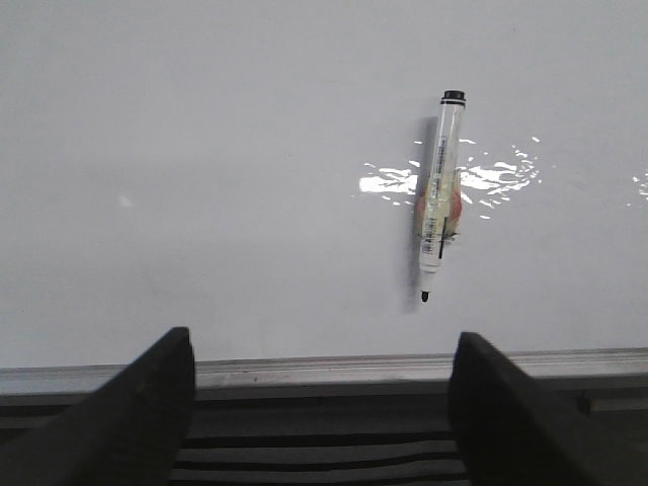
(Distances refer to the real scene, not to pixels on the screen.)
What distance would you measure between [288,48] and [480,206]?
0.554 ft

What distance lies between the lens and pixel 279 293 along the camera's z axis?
0.35 metres

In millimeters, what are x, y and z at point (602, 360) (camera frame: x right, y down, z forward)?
(196, 97, 354)

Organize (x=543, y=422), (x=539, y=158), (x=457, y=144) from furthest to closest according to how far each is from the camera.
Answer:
(x=539, y=158) > (x=457, y=144) > (x=543, y=422)

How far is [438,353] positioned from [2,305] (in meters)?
0.31

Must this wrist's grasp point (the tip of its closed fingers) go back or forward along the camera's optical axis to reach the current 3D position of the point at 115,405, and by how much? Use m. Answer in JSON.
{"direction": "back", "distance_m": 0.037}

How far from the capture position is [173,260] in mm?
346

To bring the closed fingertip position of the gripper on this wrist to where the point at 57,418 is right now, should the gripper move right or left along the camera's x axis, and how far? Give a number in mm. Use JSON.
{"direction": "left", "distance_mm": 39}

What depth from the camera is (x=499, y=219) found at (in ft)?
1.14

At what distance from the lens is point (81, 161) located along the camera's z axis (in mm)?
337

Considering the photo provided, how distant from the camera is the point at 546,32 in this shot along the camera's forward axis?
333 millimetres

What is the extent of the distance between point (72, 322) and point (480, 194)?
0.30 meters

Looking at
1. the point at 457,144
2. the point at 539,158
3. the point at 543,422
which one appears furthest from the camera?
the point at 539,158

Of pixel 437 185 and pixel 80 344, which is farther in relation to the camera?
pixel 80 344

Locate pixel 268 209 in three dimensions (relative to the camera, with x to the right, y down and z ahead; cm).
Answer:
(-3.9, -0.9, 34.4)

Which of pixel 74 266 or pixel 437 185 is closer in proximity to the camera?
pixel 437 185

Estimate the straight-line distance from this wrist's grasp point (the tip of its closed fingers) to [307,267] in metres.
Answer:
0.23

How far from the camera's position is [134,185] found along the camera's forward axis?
0.34m

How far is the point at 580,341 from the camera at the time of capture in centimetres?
35.7

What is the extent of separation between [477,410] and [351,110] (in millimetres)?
264

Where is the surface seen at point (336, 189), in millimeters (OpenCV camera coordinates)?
(8, -23, 343)

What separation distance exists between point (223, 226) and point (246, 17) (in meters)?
0.14

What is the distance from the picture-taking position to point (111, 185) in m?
0.34

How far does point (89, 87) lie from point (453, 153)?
0.24m

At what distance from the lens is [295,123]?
1.106 ft

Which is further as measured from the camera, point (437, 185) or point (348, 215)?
point (348, 215)

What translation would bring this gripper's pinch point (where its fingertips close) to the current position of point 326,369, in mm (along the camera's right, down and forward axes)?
(2, 71, 240)
